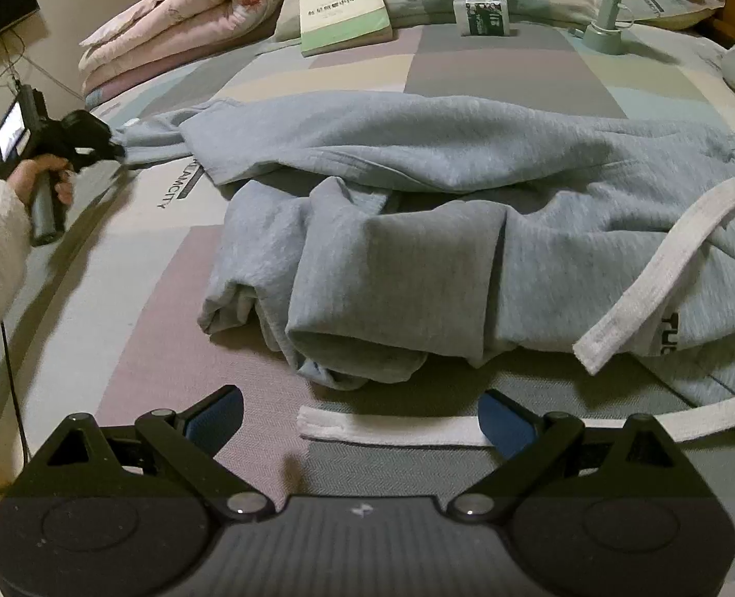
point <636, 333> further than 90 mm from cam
Yes.
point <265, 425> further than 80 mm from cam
Yes.
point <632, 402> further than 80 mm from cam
Yes.
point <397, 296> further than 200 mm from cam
No.
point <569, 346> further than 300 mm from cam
No.
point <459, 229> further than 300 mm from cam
No.
